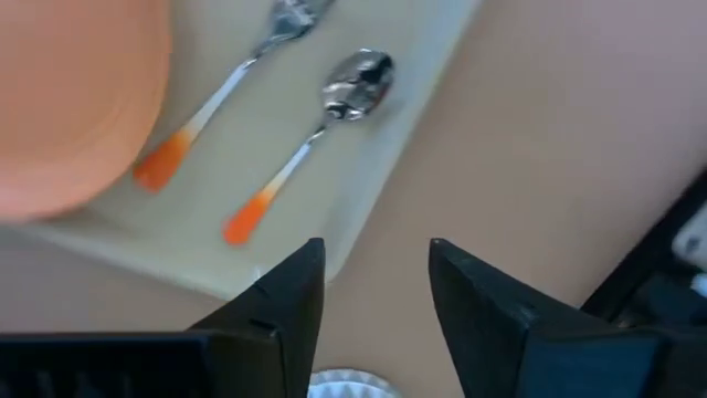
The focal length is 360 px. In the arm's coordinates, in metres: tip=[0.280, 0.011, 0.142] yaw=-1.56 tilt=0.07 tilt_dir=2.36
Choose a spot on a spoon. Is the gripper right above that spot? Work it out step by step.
Spoon: at (359, 81)
Where the gripper would land: (379, 138)
Offset right in the image ~ -0.014 m
Offset up in the image ~ 0.038 m
Image right, in the arm's axes = (cos(yaw), sin(yaw)) = (cos(-1.56), sin(-1.56)) = (0.011, -1.000)
Image up, in the arm's axes = (-sin(yaw), cos(yaw)) = (1.000, 0.011)
Move = offset right * image right + offset up * image up = -0.014 * (0.011, -1.000) + 0.038 * (1.000, 0.011) = (0.038, 0.014) m
New position = tip + move = (0.280, 0.011) + (0.038, 0.014) = (0.318, 0.025) m
Distance to move = sqrt(0.038**2 + 0.014**2) = 0.040 m
Lined up (within 0.02 m)? 0.040 >= 0.02, so no
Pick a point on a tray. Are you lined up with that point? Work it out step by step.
Tray: at (148, 232)
Where the gripper would land: (379, 138)
Offset right in the image ~ -0.178 m
Offset up in the image ~ -0.074 m
Image right, in the arm's axes = (cos(yaw), sin(yaw)) = (cos(-1.56), sin(-1.56)) = (0.011, -1.000)
Image up, in the arm's axes = (-sin(yaw), cos(yaw)) = (1.000, 0.011)
Move = offset right * image right + offset up * image up = -0.178 * (0.011, -1.000) + (-0.074) * (1.000, 0.011) = (-0.076, 0.177) m
New position = tip + move = (0.280, 0.011) + (-0.076, 0.177) = (0.204, 0.188) m
Distance to move = sqrt((-0.076)**2 + 0.177**2) = 0.193 m
Lined up (within 0.02 m)? 0.193 >= 0.02, so no
